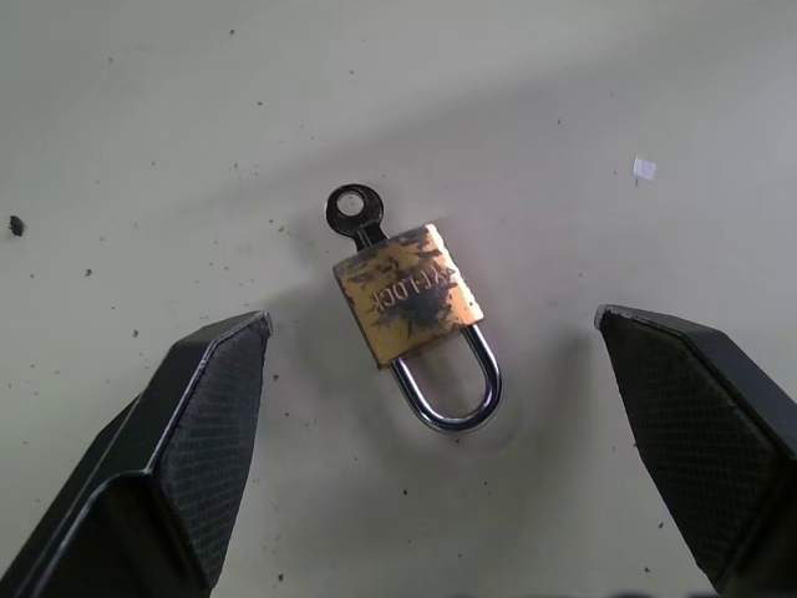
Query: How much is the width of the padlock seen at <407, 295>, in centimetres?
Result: Looks like 2.3 cm.
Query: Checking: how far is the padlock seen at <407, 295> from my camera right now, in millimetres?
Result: 100 mm or so.
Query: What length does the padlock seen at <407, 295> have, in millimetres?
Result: I make the padlock seen at <407, 295> about 60 mm.
